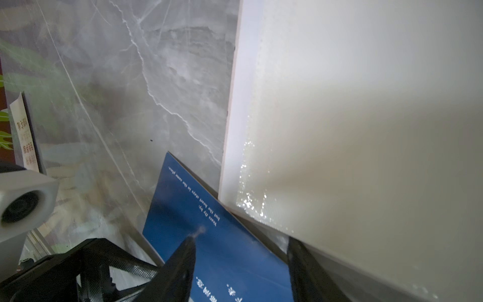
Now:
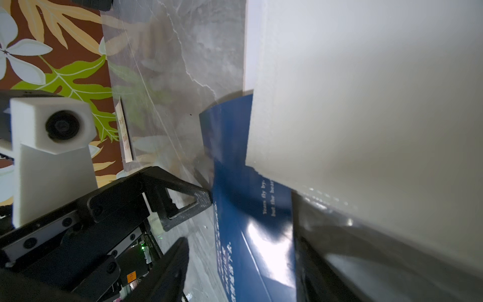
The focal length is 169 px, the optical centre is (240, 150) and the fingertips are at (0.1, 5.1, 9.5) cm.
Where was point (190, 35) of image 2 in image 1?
[157, 55]
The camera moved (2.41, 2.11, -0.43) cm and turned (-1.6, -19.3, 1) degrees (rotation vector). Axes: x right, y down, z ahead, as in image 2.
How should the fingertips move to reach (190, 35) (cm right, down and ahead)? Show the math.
In image 1: (157, 55)
Lens distortion: small
Corrected for the turn = (157, 55) rotated by (1.6, 19.3, -1) degrees = (217, 59)
Disparity in x = 217 - 190 = 27 px
Pixels from centre = 217 - 240 = -23 px
Depth = (focal length × move right - pixels from centre × move ahead) / disparity = (169 × 2.41 - (-23) × (-0.43)) / 27 = (407.29 - 9.89) / 27 = 397.4 / 27 = 14.7 cm
Right of the camera ≈ -4.4 cm
Down from the camera ≈ -9.3 cm
From the fingertips = (right, down, depth) - fingertips = (-4.4, -9.3, 14.7) - (0.1, 5.1, 9.5) = (-4.5, -14.4, 5.2) cm
Is that point where the fingertips would close? no
